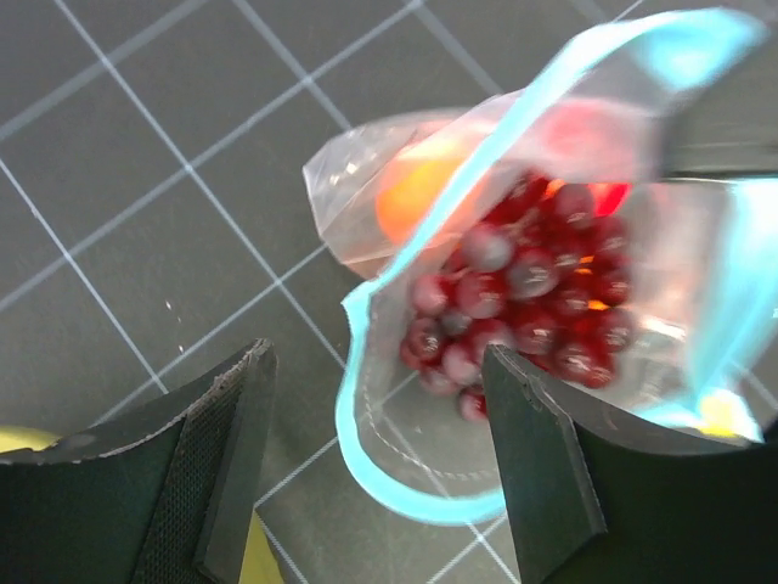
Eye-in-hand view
Along the tool axis, the grapes located at (523, 304) sits beyond the tool tip by 50 millimetres.
